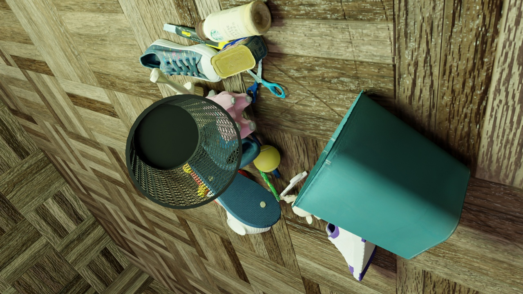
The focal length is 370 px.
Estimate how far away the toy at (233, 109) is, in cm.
85.6
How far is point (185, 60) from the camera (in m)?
0.808
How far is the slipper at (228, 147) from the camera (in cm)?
91.0
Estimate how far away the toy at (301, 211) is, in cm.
95.8
